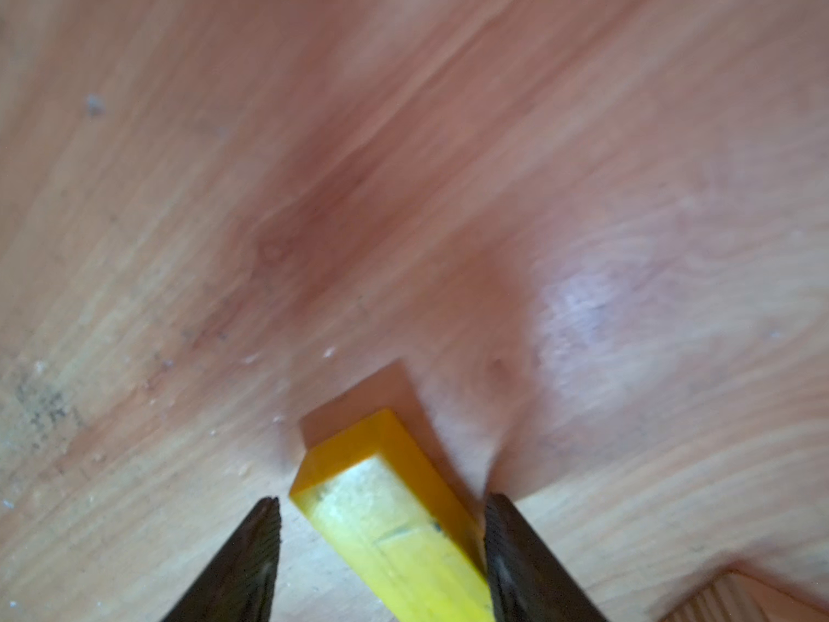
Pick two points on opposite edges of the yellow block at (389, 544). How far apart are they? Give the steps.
True size ≈ 3.2 cm
Endpoints: (355, 571), (454, 495)
Apparent size = √((454 - 355)² + (571 - 495)²) = 125 px
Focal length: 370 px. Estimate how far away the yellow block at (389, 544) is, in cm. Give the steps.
Depth = focal length · true size / apparent size = 370 · 3.2 / 125 = 9.5 cm
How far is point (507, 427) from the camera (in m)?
0.090
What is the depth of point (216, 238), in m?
0.084
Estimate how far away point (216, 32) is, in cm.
6.9
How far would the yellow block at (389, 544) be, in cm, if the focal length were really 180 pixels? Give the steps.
Depth = focal length · true size / apparent size = 180 · 3.2 / 125 = 4.6 cm
